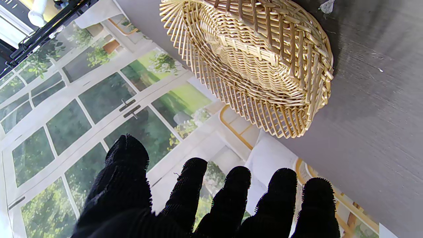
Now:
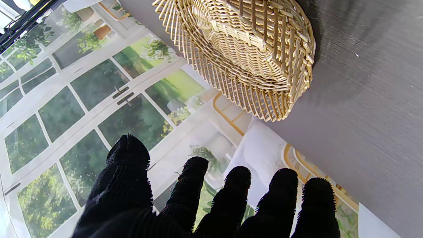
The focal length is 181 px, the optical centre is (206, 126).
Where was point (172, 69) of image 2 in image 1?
[178, 81]
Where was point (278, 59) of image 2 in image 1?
[297, 76]
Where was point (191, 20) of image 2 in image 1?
[199, 35]
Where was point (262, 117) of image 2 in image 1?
[274, 133]
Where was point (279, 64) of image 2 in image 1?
[297, 81]
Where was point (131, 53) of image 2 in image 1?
[138, 66]
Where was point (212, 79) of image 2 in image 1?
[220, 93]
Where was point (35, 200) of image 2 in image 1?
[38, 215]
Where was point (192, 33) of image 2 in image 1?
[200, 47]
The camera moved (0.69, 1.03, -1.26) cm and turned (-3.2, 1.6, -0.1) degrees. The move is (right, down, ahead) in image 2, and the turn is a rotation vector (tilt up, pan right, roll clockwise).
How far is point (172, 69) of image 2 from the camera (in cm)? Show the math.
Same point in image 1: (178, 81)
Lens distortion: small
With the camera's turn undone = (178, 81) rotated by (3.2, -1.6, 0.1) degrees = (172, 70)
Shift in y = 70 - 69 = 1 px, too small to triangulate
Depth ≈ 71.9 cm
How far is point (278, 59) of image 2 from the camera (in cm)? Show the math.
Same point in image 1: (297, 76)
Lens distortion: small
With the camera's turn undone = (297, 76) rotated by (3.2, -1.6, 0.1) degrees = (292, 66)
Shift in x = 292 - 278 = 14 px
Pixels from centre = 292 - 206 = 86 px
Depth = (focal length × move right - pixels from centre × move ahead) / shift = (181 × 0.69 - 86 × (-1.26)) / 14 = (124.89 - (-108.36)) / 14 = 233.25 / 14 = 16.7 cm
